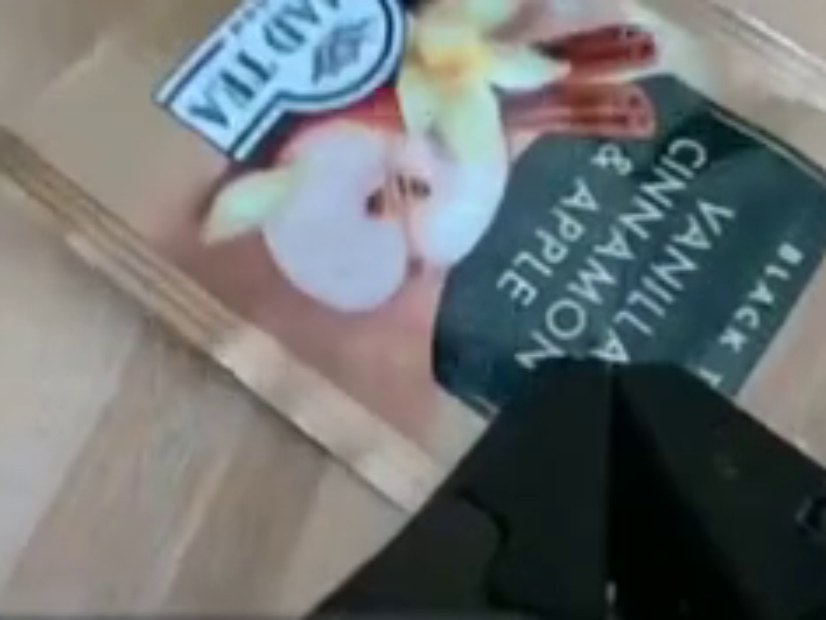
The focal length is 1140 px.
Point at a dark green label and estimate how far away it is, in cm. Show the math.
Location: (645, 257)
Edge pixels: (505, 200), (758, 357)
Apparent size = sqrt((758 - 505)**2 + (357 - 200)**2) = 298 px
True size ~ 3.0 cm
Distance from the camera = focal length * true size / apparent size = 1140 * 3.0 / 298 = 11.5 cm
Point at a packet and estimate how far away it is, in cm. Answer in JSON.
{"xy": [428, 152], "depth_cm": 12.2}
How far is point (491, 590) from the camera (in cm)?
6.2
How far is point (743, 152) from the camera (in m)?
0.12
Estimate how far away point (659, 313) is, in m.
0.11
